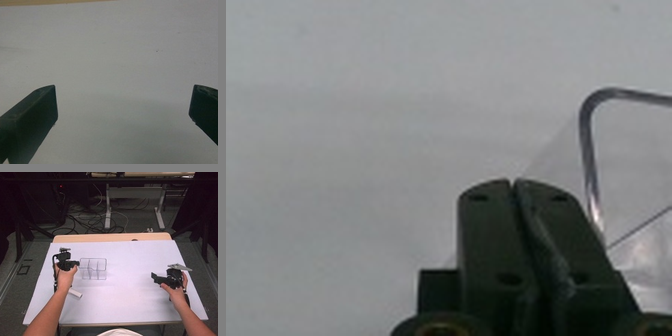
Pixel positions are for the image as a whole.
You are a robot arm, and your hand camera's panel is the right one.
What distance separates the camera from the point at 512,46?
24.0 cm

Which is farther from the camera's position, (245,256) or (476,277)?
(245,256)

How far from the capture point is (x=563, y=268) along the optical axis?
8.8 cm

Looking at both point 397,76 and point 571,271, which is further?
point 397,76

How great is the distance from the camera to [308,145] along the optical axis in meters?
0.203

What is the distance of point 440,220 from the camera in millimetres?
203

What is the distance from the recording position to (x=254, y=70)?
20.9 cm

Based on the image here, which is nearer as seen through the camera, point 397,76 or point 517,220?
point 517,220

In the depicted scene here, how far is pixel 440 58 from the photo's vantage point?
22.9 centimetres

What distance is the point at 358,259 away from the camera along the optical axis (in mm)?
191

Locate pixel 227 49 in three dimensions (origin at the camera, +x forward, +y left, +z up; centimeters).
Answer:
(21.0, 6.9, 3.7)

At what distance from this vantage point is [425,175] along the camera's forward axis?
0.209 metres

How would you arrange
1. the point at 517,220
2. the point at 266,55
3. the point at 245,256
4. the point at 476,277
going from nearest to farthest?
1. the point at 476,277
2. the point at 517,220
3. the point at 245,256
4. the point at 266,55

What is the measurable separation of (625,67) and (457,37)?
0.066 m

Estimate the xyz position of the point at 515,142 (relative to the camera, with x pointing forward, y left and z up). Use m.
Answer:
(0.223, -0.023, 0.008)

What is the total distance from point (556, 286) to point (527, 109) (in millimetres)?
147

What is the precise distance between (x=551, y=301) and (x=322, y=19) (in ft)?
0.528

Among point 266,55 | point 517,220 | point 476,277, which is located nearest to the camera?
point 476,277

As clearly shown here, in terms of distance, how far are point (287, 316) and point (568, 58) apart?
5.41 inches

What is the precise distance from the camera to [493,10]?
0.244 m

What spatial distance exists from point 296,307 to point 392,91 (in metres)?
0.078

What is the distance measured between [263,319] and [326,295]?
0.060 feet

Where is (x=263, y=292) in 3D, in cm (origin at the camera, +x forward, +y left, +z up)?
(18.0, 5.1, -3.5)
